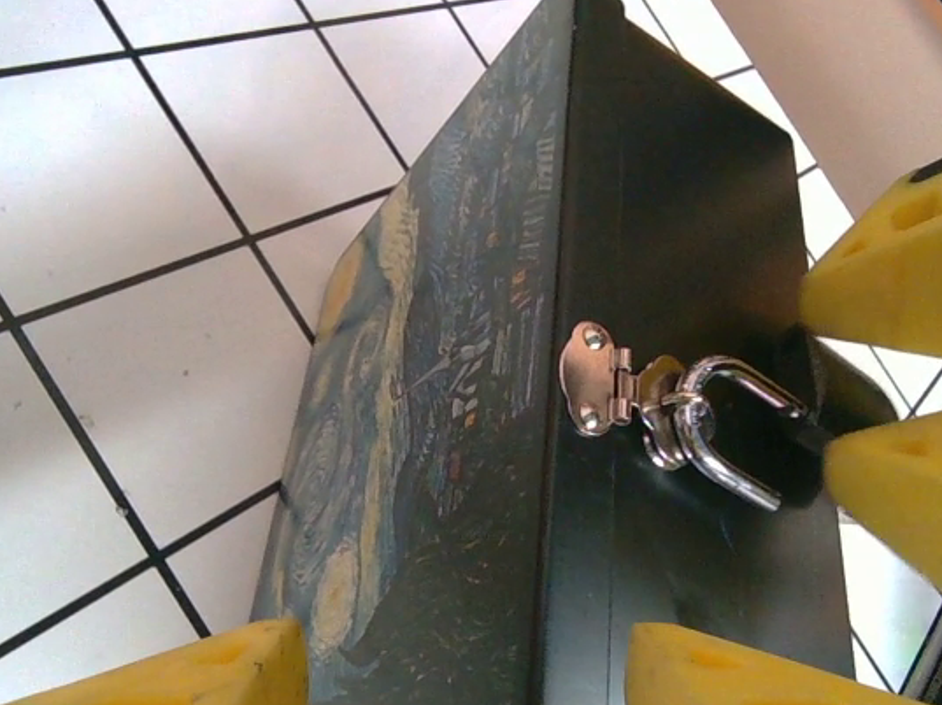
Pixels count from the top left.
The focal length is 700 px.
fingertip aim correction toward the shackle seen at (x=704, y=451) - Right by 4 centimetres, up by 1 centimetre.
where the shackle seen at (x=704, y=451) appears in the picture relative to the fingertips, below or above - Above.
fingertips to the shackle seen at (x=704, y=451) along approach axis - 4 centimetres.
